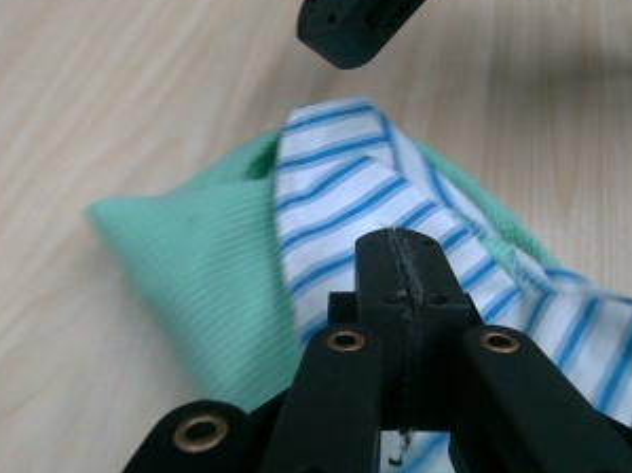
[request] What distance separates the point at (466,36) from the camera? Roughly is fine. Say it as you would aloud.
[reply] twenty-five centimetres
[request] When you look at this photo, can you tell me which of the two, the point at (379,9) or the point at (434,28), is positioned farther away from the camera that took it?
[reply] the point at (434,28)
[request] What's the z-distance of the point at (96,53) from the camera? Roughly is fine. Say it as you would aloud.
[reply] twenty-two centimetres
[request] Which object has the greater depth, the point at (170,374) or the point at (41,140)?
[reply] the point at (41,140)
[request] What's the range from the camera to the point at (275,184)? Roughly is fine. Say it as you would aloud.
[reply] sixteen centimetres
